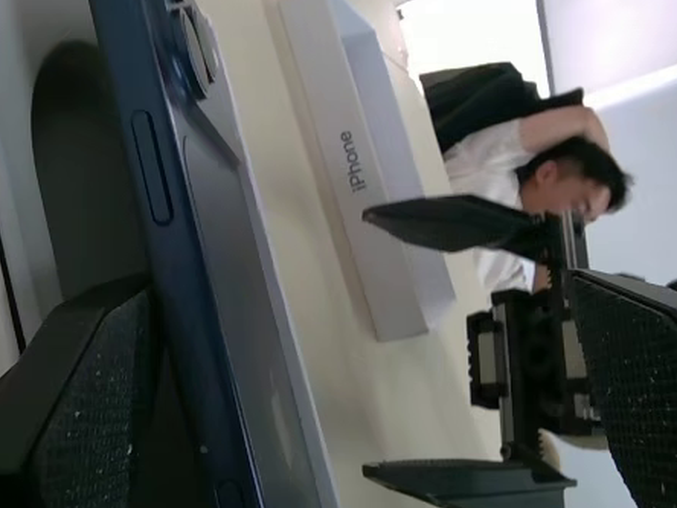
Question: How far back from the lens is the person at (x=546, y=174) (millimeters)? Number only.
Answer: 1143

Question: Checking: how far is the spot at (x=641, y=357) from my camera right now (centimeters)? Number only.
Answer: 8.1

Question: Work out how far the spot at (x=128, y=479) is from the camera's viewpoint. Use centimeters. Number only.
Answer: 7.9

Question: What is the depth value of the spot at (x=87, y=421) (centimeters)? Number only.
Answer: 6.7

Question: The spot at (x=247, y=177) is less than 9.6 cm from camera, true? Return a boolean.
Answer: false

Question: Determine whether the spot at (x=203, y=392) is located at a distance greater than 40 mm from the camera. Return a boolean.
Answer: true

